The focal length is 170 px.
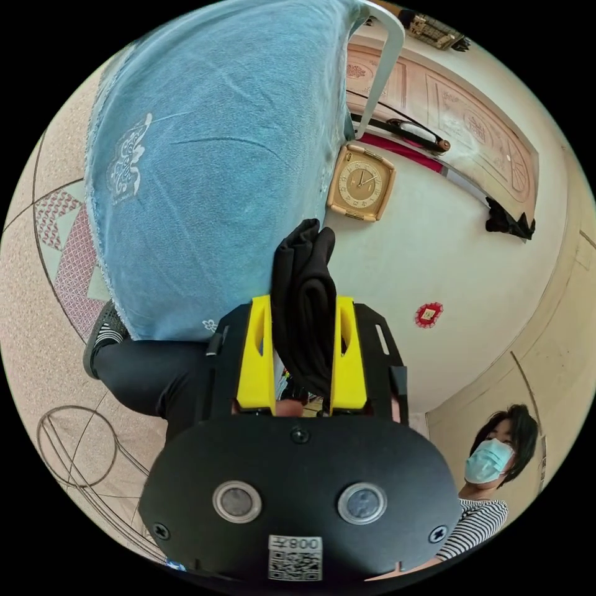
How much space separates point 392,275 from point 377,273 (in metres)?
0.154

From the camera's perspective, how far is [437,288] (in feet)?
4.862

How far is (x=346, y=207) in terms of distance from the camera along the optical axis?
1181mm

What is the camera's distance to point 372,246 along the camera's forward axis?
1.428m

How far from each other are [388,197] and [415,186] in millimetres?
284

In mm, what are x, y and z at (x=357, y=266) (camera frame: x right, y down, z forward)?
(542, -345, 1564)

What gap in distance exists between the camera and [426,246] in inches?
51.34

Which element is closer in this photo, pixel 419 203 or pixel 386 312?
pixel 419 203

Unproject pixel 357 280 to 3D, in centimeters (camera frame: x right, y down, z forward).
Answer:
(56.0, -22.1, 164.7)

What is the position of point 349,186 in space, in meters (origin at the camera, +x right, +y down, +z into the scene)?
(0.362, -0.858, 1.089)

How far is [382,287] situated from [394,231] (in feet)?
1.846

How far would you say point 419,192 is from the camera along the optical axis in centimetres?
107.5

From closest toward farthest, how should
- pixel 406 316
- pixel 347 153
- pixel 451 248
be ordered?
1. pixel 347 153
2. pixel 451 248
3. pixel 406 316

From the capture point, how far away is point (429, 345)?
1.908 meters

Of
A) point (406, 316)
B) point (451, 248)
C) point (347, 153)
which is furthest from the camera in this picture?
point (406, 316)

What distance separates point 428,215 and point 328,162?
1.162 metres

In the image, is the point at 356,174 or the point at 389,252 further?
the point at 389,252

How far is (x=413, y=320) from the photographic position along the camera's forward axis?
175.0cm

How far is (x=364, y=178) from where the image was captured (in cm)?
105.7

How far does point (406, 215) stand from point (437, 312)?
1151mm

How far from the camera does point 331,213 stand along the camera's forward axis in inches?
52.60

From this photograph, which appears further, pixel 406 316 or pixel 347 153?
pixel 406 316

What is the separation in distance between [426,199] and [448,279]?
0.839m
